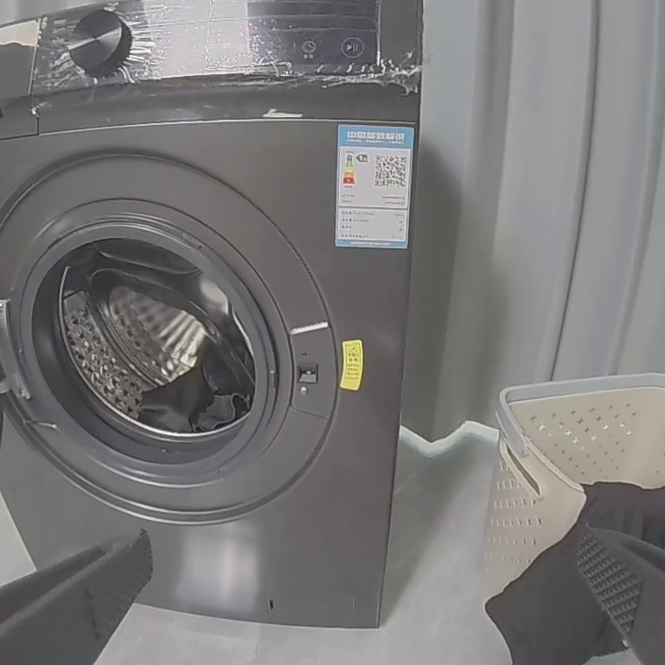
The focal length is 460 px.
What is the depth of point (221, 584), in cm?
59.0
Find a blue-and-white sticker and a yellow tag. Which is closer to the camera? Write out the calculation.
Blue-and-white sticker: at (375, 186), depth ~ 40.5 cm
Yellow tag: at (349, 363), depth ~ 46.3 cm
Compare the depths: 40.5 < 46.3
Answer: blue-and-white sticker
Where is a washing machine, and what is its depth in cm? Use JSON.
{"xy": [305, 515], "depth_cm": 53.5}
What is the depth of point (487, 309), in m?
1.08
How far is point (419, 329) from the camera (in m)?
1.04
